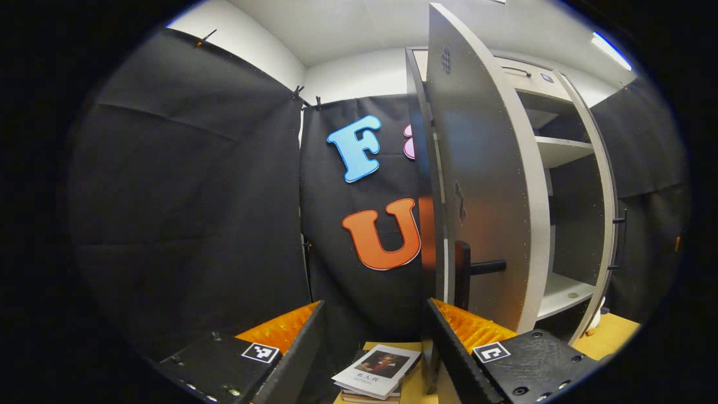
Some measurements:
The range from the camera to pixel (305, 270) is 89.6 centimetres.
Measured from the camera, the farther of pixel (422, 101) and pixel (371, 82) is pixel (371, 82).
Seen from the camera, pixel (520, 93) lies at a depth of 30.8 centimetres.
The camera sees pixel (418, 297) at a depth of 80.2 centimetres.
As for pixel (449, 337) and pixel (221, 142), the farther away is pixel (221, 142).
